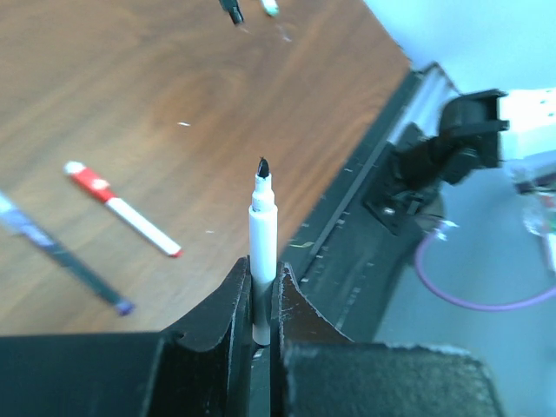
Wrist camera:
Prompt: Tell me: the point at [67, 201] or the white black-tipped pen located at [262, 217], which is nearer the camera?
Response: the white black-tipped pen located at [262, 217]

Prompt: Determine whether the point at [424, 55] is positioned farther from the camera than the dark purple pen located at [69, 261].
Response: yes

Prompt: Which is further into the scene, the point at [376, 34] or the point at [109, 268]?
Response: the point at [376, 34]

